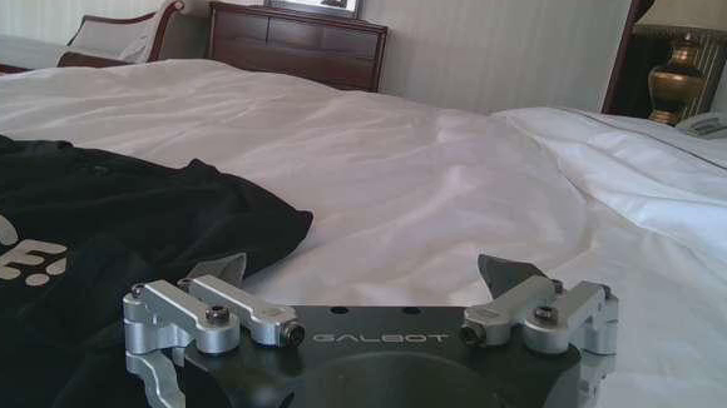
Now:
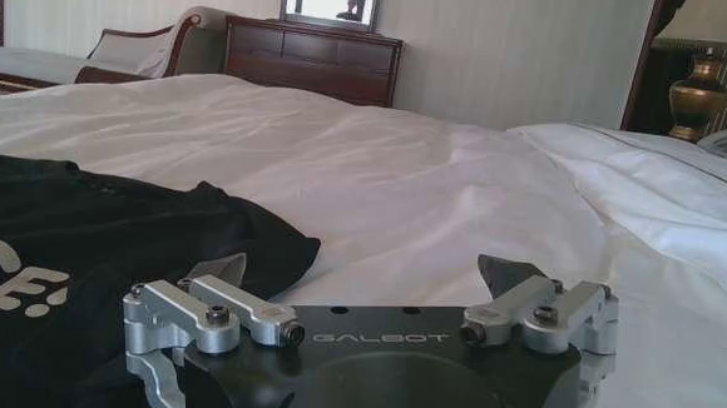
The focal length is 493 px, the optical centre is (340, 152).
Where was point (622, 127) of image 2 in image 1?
[603, 110]
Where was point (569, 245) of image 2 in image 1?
[553, 219]
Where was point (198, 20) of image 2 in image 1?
[181, 6]
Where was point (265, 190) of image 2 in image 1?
[256, 169]
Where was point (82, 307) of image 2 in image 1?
[82, 275]
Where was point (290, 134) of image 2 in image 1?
[278, 116]
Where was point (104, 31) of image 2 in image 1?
[85, 18]
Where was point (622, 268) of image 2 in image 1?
[602, 240]
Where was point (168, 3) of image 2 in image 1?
out of view
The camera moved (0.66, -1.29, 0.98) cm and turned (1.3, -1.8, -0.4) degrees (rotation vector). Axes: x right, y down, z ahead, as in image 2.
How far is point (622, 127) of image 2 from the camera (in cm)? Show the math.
Same point in image 1: (603, 110)
Lens distortion: small
Without the rotation = (603, 110) rotated by (-1.3, 1.8, 0.4) degrees = (623, 123)
Parallax in y = 123 - 127 = -4 px, too small to triangulate
Depth ≈ 331.1 cm
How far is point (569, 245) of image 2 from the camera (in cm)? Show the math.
Same point in image 1: (553, 219)
Lens distortion: small
Without the rotation = (553, 219) rotated by (-1.3, 1.8, 0.4) degrees = (572, 233)
Parallax in y = 233 - 245 = -12 px
Pixels from centre = 233 - 152 = 81 px
Depth = (focal length * move down - pixels from centre * move ahead) / parallax = (493 * (-1.29) - 81 * 0.98) / (-12) = (-635.97 - 79.38) / (-12) = -715.35 / (-12) = 59.6 cm
